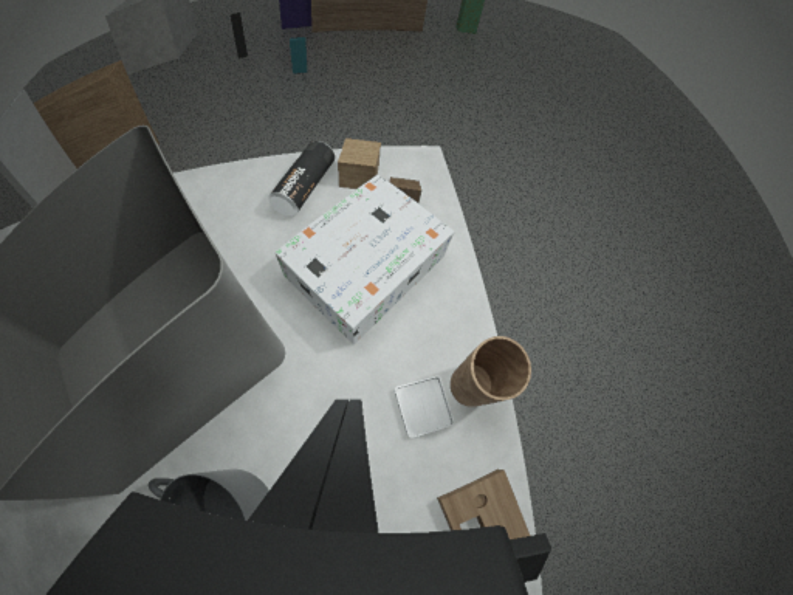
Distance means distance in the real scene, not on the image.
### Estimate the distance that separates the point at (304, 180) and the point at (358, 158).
90 mm

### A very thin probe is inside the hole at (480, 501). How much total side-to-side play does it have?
18 mm

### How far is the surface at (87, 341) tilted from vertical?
90°

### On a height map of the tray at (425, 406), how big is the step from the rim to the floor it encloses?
9 mm

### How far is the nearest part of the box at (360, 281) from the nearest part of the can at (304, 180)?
60 mm

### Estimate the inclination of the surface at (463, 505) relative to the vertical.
90°

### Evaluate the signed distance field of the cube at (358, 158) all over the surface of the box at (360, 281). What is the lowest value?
25 mm

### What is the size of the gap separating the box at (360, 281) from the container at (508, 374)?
115 mm

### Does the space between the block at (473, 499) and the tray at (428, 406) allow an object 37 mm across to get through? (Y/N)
Y

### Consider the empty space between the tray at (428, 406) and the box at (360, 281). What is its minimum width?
77 mm

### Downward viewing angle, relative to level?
65°

